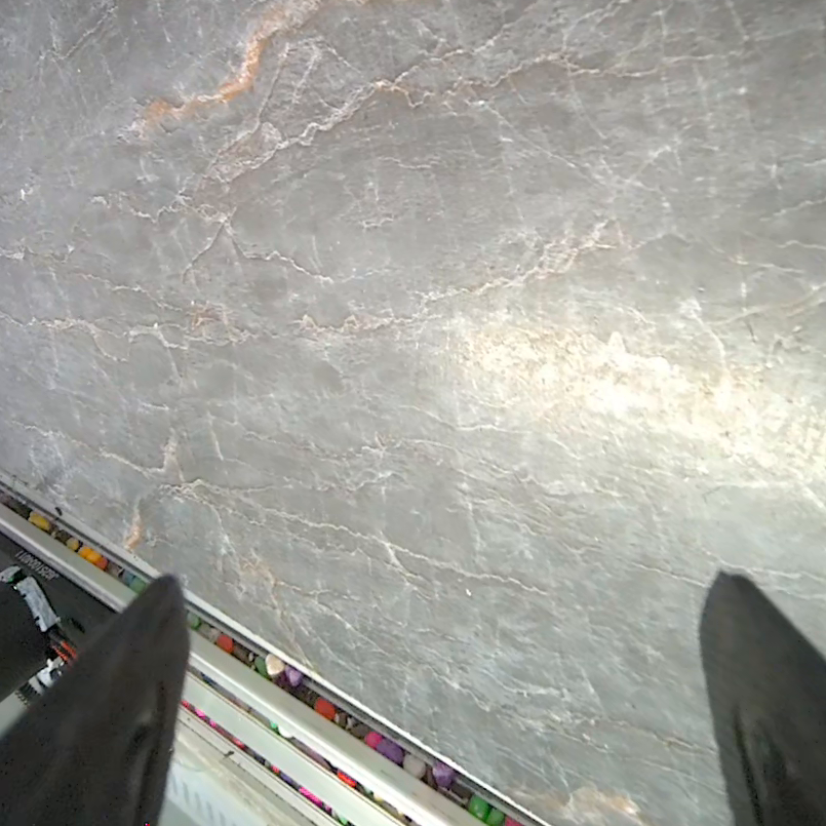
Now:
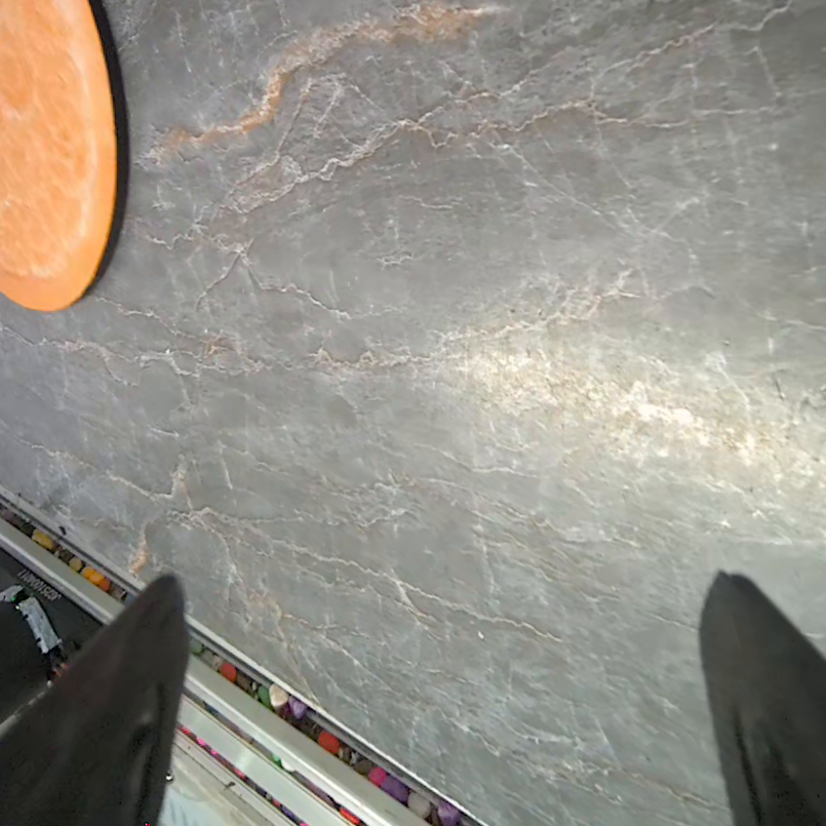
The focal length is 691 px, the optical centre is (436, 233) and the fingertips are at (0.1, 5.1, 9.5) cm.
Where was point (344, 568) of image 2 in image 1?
[334, 533]
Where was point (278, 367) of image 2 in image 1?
[264, 335]
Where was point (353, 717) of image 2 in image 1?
[347, 681]
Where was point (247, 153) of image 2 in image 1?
[228, 121]
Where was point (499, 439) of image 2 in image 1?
[482, 396]
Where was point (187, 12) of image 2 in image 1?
out of view
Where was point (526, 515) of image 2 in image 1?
[510, 471]
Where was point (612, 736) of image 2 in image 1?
[597, 685]
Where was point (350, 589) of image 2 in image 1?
[340, 553]
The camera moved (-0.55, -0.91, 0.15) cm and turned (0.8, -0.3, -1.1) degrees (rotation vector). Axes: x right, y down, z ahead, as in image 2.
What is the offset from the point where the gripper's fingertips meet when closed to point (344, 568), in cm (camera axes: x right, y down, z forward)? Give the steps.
In image 1: (334, 533)
Lens distortion: small, but non-square pixels can throw off triangulation
Depth by eye ≈ 28.9 cm
Right of the camera ≈ -3.9 cm
Down from the camera ≈ 13.1 cm
Offset = (right, down, depth) - fingertips = (-3.9, 13.1, 28.9) - (0.1, 5.1, 9.5) = (-4.0, 8.0, 19.4) cm
Between the fingers? no
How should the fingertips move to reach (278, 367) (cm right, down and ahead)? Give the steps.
In image 1: (264, 335)
Lens distortion: small, but non-square pixels can throw off triangulation
Depth by eye ≈ 28.3 cm
Right of the camera ≈ -6.5 cm
Down from the camera ≈ 5.1 cm
Offset = (right, down, depth) - fingertips = (-6.5, 5.1, 28.3) - (0.1, 5.1, 9.5) = (-6.6, 0.0, 18.8) cm
Between the fingers? no
